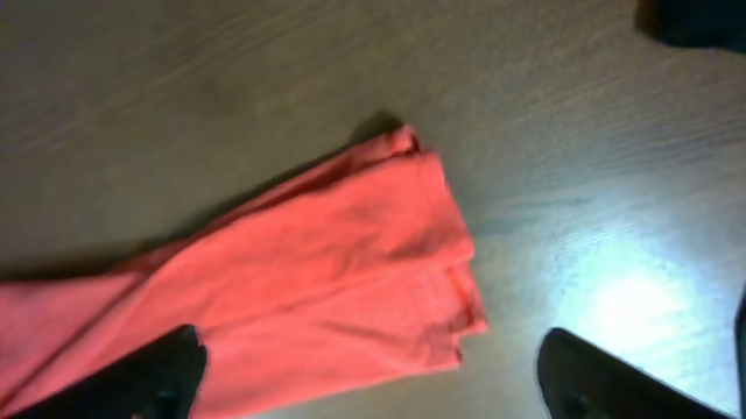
Operator: distance left right from fingers to the orange fabric @ (x=319, y=284)? Answer in m. Tell me briefly.
Robot: 0.034 m left, more or less.
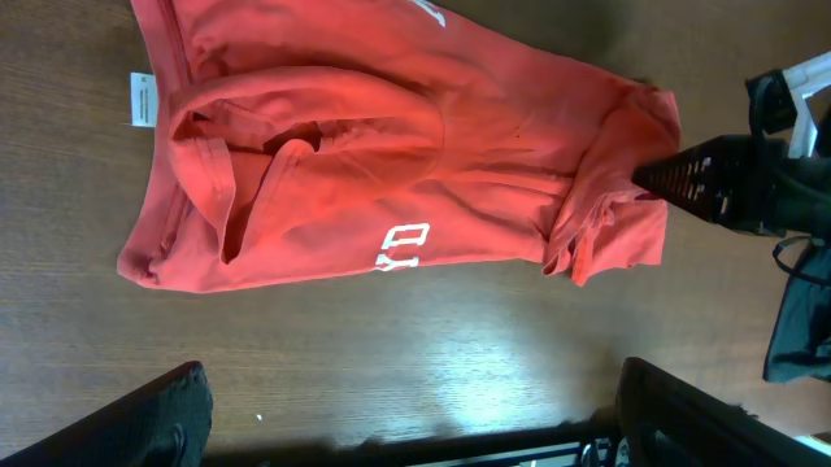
Operator: distance left right from fingers to the red fabric @ (x=365, y=118)? Answer in m. Tell me briefly.
Robot: 0.036 m left, more or less.
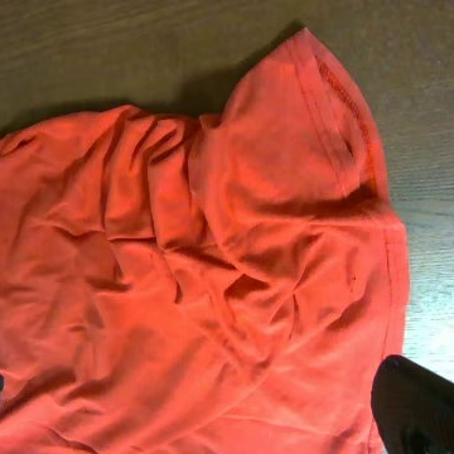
Operator: distance left right from fingers to the fabric @ (x=158, y=254)? Answer in m. Tell me briefly.
Robot: 0.021 m left, more or less.
